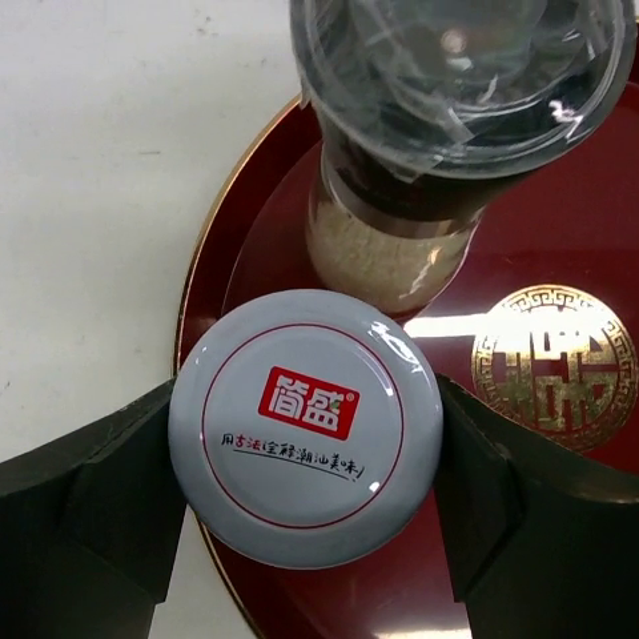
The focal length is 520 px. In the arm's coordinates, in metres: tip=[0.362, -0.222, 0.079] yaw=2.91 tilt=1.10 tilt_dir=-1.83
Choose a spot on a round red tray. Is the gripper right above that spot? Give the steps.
Round red tray: pixel (633, 240)
Spot straight below the gripper: (311, 384)
Error right in the image ≈ 0.141 m
Error up in the image ≈ 0.068 m
Image right, in the arm's axes = (cos(yaw), sin(yaw)) = (cos(2.91), sin(2.91)) = (-0.973, 0.230)
Image up, in the arm's axes = (-sin(yaw), cos(yaw)) = (-0.230, -0.973)
Move = error right × image right + error up × image up = 0.141 × (-0.973, 0.230) + 0.068 × (-0.230, -0.973) = (-0.153, -0.034) m
Goal = tip + move = (0.362, -0.222) + (-0.153, -0.034) = (0.209, -0.256) m
Length of the move = √((-0.153)² + (-0.034)²) = 0.157 m
Lined up (within 0.02 m)? 0.157 ≥ 0.02, so no
